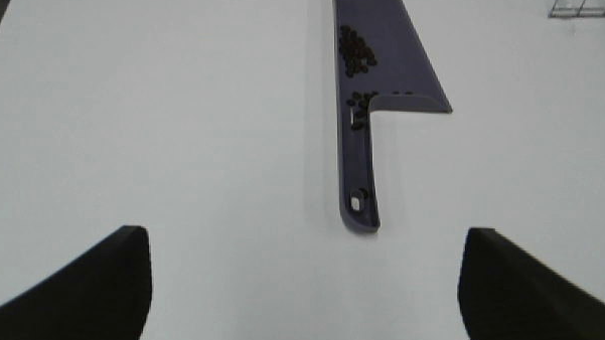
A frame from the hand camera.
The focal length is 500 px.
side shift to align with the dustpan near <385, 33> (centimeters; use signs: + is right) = 7.7
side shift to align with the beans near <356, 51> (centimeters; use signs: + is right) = 4.9
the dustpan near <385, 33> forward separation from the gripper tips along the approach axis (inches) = 14.4
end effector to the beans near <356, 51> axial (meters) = 0.342
